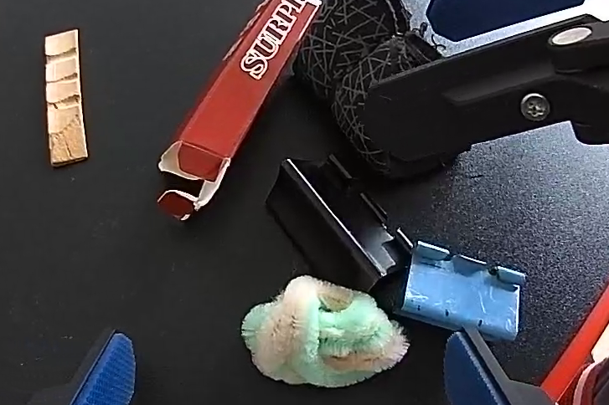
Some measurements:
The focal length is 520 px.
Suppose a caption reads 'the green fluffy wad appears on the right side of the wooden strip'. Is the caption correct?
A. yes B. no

A

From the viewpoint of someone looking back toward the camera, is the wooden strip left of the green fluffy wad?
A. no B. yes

A

